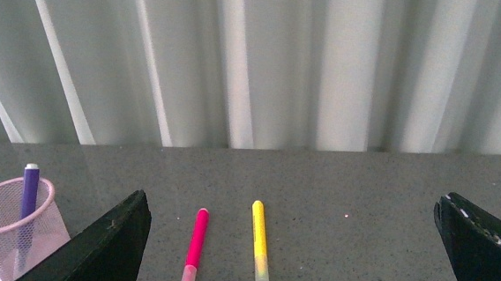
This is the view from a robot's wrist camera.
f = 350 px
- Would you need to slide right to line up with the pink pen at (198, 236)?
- No
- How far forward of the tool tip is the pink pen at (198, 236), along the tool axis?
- About 9.7 in
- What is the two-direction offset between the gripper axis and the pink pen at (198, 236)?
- Left 3.4 in and down 11.3 in
